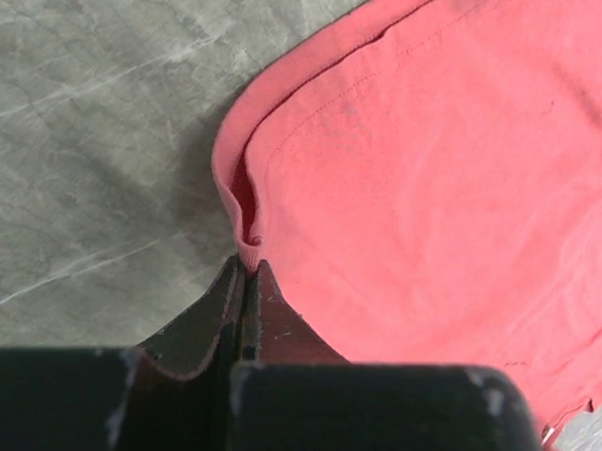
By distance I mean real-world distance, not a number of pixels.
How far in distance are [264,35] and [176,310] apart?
0.127 m

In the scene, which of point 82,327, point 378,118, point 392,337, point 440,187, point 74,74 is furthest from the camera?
point 392,337

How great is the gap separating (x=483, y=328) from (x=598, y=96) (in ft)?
0.597

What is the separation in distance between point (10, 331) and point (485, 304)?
31.1 cm

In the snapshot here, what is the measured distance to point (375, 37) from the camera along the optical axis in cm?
20.7

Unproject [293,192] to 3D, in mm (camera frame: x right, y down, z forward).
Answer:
(-4, -15, 221)

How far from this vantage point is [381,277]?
28.1cm

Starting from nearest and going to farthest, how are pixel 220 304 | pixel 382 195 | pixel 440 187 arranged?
pixel 220 304 < pixel 382 195 < pixel 440 187

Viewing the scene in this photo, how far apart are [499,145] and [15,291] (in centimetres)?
25.7

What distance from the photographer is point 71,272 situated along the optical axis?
183 mm

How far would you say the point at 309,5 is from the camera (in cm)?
18.4

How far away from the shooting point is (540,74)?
26.8 cm

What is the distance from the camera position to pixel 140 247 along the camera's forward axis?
0.637 feet

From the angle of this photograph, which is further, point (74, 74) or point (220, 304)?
point (74, 74)

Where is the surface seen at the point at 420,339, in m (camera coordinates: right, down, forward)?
(0.082, 0.079, 0.336)

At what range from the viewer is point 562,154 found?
1.053 feet

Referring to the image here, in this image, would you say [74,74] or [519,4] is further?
[519,4]

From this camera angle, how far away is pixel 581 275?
1.428 feet

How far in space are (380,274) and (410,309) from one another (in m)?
0.050

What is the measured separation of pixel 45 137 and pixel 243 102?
0.243ft

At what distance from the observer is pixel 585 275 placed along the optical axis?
1.444 ft

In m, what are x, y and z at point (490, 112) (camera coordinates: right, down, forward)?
(0.102, -0.061, 0.262)

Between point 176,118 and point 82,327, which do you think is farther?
point 82,327
